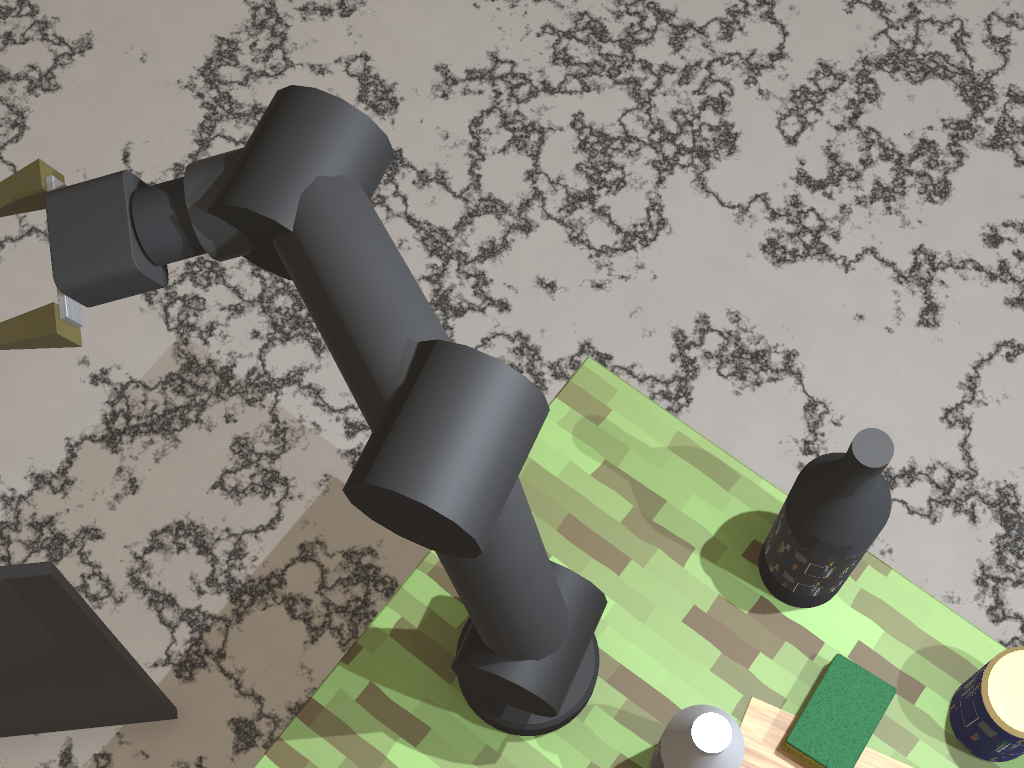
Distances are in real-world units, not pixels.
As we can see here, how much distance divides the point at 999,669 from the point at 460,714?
44.0 centimetres

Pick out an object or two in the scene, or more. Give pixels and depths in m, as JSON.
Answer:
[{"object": "bottle", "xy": [828, 522], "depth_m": 1.292}]

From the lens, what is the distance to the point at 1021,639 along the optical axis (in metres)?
2.428

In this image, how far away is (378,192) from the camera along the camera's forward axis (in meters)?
2.687

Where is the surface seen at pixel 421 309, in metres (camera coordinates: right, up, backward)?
(-0.056, 0.046, -1.059)

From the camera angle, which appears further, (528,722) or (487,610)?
(528,722)

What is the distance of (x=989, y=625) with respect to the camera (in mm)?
2435

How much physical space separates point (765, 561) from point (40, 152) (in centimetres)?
166.1

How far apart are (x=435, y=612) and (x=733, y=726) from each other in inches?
11.64

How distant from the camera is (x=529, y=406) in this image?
1.014 metres

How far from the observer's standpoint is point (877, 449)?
121.2cm

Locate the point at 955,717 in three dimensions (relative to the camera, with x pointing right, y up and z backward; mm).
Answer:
(368, -277, -1421)

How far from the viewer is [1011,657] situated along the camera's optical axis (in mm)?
1351

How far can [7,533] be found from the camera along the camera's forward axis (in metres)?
2.471

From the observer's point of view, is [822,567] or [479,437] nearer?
[479,437]

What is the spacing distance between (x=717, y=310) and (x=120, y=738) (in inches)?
42.36

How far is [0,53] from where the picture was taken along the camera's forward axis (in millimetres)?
2775
